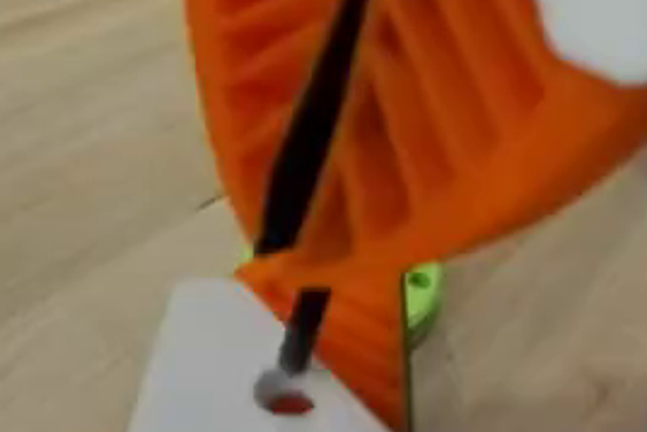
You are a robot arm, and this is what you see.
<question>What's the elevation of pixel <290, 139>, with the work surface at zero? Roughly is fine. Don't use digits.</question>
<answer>twenty-two centimetres</answer>
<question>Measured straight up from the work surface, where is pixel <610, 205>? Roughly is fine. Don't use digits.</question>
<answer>zero centimetres</answer>
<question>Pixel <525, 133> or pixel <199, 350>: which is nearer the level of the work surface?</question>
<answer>pixel <199, 350></answer>
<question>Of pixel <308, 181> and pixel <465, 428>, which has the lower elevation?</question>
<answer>pixel <465, 428></answer>
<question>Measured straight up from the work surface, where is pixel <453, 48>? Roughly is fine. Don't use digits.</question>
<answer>twenty-four centimetres</answer>
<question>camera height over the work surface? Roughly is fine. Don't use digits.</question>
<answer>twenty-nine centimetres</answer>
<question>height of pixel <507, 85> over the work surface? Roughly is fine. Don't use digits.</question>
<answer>twenty-four centimetres</answer>
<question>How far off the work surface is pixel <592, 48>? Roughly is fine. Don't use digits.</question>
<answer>twenty-five centimetres</answer>
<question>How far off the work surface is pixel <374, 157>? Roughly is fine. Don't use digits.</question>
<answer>twenty-three centimetres</answer>
